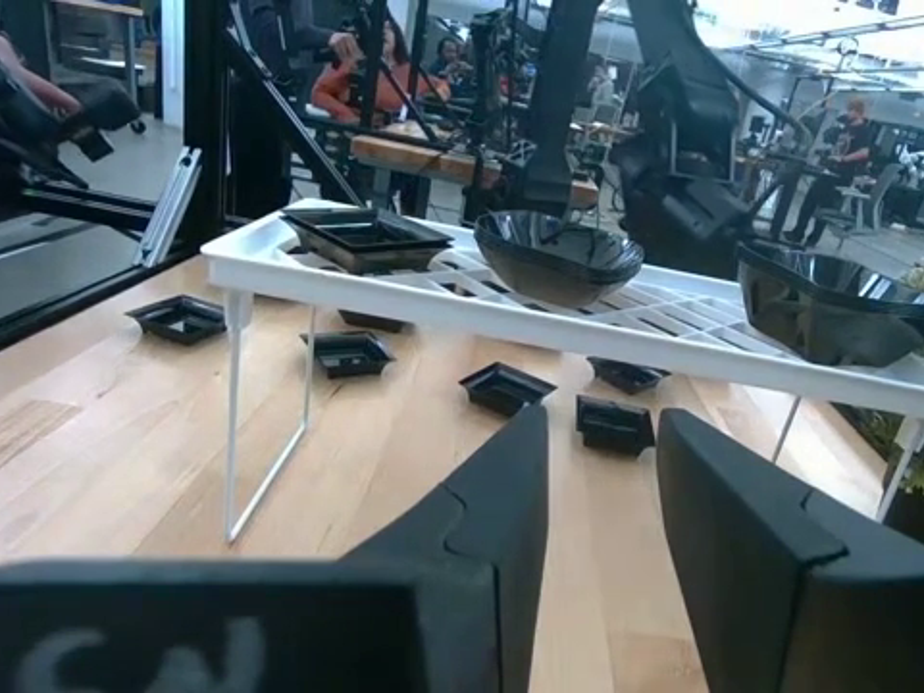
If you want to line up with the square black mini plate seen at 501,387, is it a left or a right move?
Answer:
left
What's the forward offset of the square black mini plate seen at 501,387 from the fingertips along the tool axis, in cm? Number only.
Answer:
35.3
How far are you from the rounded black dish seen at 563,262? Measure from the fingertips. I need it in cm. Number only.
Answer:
16.2
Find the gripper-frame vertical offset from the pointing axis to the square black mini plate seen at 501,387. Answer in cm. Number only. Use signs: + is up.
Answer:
-14.5
